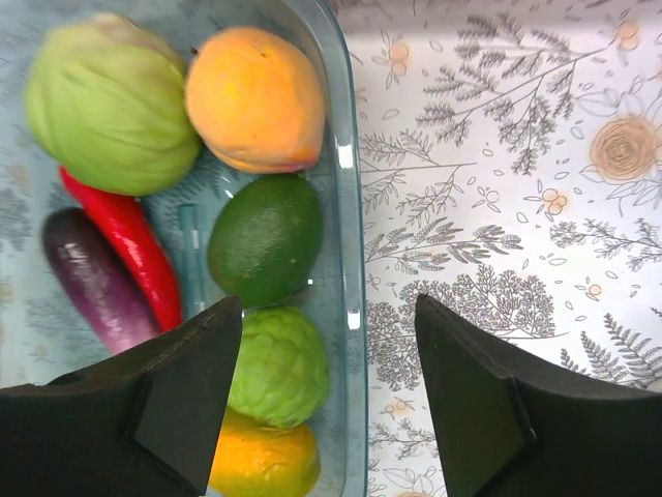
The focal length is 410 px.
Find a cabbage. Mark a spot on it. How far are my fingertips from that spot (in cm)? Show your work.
Where the fingertips would meet: pixel (327, 305), depth ~ 14.9 cm
Cabbage: pixel (104, 92), depth ~ 20.1 cm
Ahead = object depth - fingertip depth = 20.1 - 14.9 = 5.2 cm
Right of the fingertips ~ -11.2 cm
Down from the fingertips ~ -9.9 cm
Straight-line distance = sqrt(ahead**2 + right**2 + down**2) = sqrt(5.2**2 + (-11.2)**2 + (-9.9)**2) = 15.8 cm
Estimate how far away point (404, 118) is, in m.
0.27
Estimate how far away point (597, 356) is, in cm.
28.0
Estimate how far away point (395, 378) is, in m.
0.30
